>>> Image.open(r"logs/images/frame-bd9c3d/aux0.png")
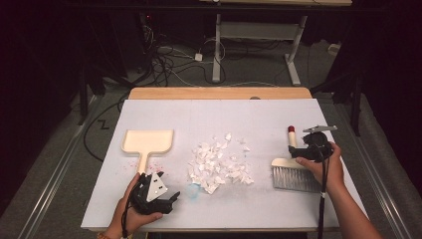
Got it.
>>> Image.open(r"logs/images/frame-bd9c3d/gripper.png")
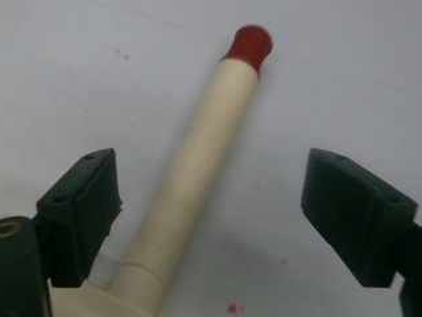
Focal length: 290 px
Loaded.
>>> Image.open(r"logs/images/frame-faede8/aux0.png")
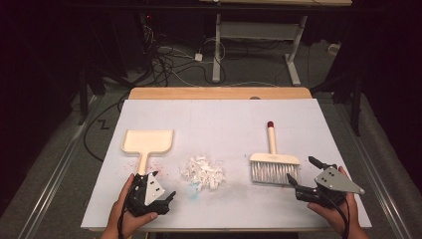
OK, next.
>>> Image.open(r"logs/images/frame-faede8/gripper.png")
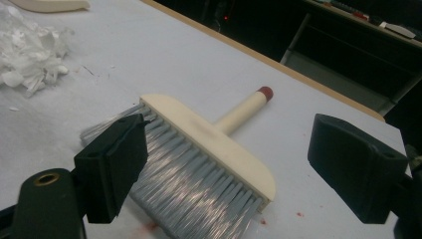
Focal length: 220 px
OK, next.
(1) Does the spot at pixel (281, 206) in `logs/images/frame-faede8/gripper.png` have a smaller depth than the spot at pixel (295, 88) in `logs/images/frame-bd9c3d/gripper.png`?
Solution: No
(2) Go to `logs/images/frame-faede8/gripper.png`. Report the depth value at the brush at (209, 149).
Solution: 0.195 m
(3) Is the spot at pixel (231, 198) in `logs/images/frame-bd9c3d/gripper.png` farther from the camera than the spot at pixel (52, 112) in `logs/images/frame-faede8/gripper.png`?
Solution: No
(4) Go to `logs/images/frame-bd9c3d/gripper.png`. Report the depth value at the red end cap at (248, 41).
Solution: 0.158 m
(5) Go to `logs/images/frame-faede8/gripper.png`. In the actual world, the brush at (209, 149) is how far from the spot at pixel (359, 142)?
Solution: 0.134 m
